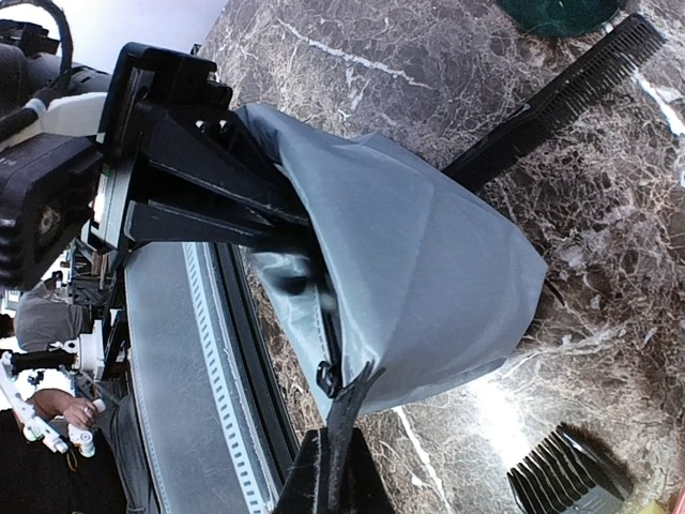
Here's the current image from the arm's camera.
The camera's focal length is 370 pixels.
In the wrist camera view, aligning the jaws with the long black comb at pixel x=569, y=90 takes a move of 12.1cm to the right and 10.1cm up.
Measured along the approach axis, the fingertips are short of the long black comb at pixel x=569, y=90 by 10.9cm.
